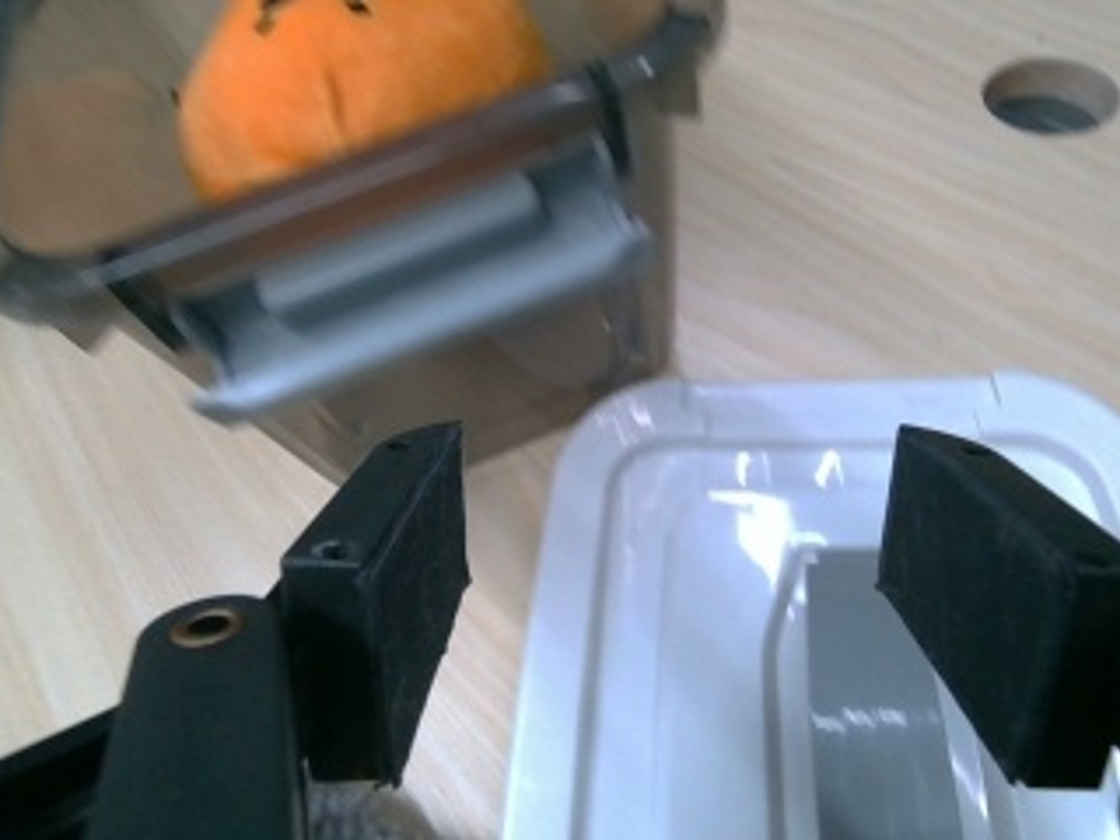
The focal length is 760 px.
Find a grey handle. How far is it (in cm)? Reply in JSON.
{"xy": [537, 236], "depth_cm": 15.3}
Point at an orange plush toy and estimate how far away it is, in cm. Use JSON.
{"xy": [320, 75], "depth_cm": 20.1}
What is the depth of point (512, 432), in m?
0.244
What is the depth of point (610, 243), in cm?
14.2
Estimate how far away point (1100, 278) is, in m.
0.251
